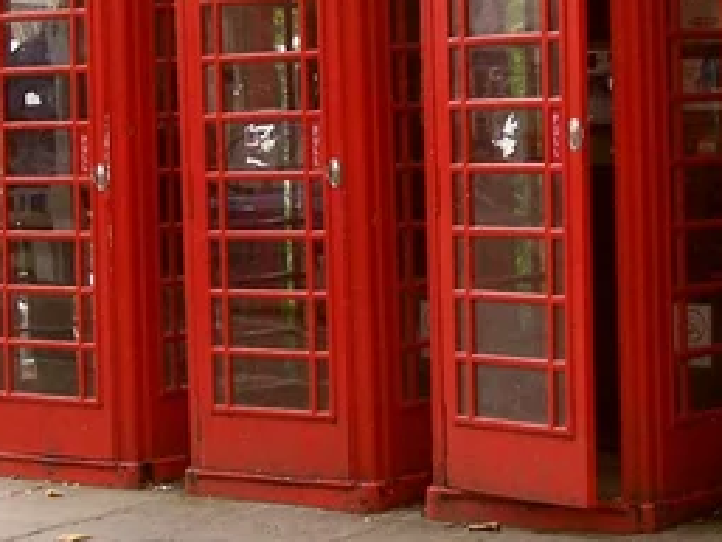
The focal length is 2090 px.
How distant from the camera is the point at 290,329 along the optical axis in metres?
8.31

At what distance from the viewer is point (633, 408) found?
743cm

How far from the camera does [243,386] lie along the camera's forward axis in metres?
8.47

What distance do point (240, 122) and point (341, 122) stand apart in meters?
0.53

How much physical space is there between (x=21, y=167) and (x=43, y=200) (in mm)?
188

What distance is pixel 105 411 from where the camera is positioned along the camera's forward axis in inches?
356

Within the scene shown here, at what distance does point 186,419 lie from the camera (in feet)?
30.1

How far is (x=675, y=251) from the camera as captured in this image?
293 inches

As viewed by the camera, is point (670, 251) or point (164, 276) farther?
point (164, 276)

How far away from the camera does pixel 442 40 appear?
7590 mm

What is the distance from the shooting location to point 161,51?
8858mm

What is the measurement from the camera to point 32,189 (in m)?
9.20

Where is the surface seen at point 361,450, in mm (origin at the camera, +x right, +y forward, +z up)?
(1, 8157, -694)

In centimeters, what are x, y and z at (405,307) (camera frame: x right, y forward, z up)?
(18, 822, -14)

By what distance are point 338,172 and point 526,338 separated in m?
1.04

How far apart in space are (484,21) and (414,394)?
1612 mm

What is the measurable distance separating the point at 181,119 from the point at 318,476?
1540mm

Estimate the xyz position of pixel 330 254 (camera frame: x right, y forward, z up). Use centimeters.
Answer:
(-12, 810, 7)

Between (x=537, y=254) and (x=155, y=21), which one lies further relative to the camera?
(x=155, y=21)

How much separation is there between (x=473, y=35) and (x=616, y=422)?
166cm
